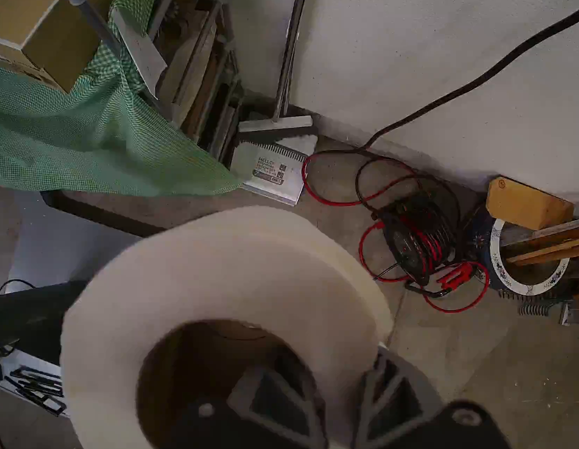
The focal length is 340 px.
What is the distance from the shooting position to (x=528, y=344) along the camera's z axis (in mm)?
1339

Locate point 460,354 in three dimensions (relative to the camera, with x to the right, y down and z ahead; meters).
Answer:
(0.718, 0.548, 1.314)

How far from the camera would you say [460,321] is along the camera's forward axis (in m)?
1.324

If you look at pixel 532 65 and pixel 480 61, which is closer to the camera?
pixel 532 65

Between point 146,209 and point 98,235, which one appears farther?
point 146,209

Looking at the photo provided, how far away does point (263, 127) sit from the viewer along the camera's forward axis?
1133 millimetres

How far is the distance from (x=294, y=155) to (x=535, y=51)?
2.795ft

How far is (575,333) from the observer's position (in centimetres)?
136.3

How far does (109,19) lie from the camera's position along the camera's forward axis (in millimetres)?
358

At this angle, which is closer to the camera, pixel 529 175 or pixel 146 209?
pixel 529 175

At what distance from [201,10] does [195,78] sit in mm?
126

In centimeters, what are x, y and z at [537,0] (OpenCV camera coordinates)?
(35.5, -33.8, 41.5)

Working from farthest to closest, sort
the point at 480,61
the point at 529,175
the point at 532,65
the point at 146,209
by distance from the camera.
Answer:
1. the point at 146,209
2. the point at 529,175
3. the point at 480,61
4. the point at 532,65

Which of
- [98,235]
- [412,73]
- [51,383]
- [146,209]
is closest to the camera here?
[412,73]

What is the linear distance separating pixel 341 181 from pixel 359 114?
0.356m

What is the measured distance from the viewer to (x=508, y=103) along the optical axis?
27.15 inches

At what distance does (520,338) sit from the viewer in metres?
1.339

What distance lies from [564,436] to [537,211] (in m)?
1.279

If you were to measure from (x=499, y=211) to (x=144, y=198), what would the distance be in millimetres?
1236

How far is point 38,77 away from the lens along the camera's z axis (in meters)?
0.374

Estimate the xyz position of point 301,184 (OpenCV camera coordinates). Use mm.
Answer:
(41, -155, 1282)

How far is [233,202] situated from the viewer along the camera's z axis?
4.241 ft

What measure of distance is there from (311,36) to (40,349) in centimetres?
106.9
